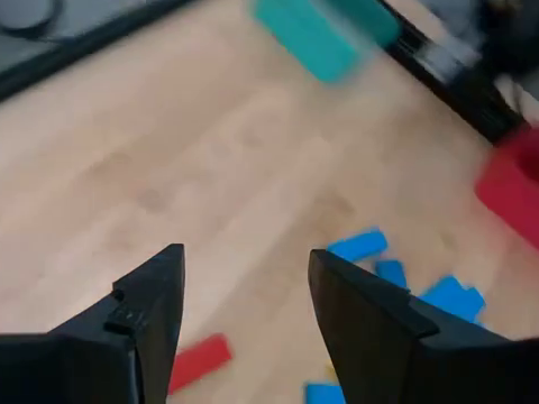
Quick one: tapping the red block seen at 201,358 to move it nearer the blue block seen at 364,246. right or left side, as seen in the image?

left

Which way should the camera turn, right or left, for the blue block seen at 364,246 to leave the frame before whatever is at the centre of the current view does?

left

